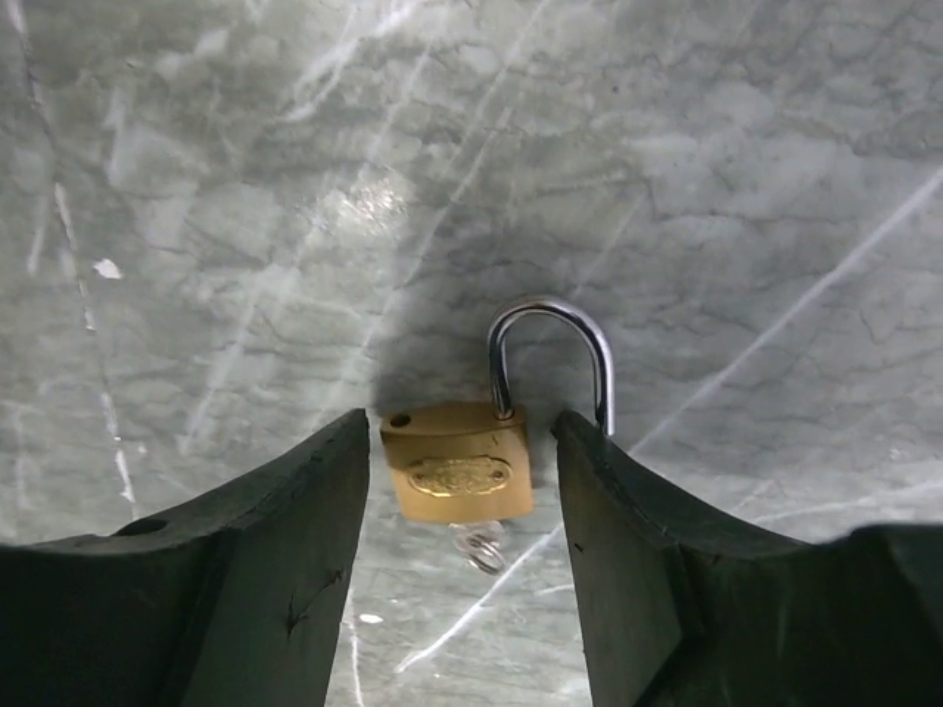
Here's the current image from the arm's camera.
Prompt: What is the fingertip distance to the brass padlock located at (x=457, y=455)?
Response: 0.4 in

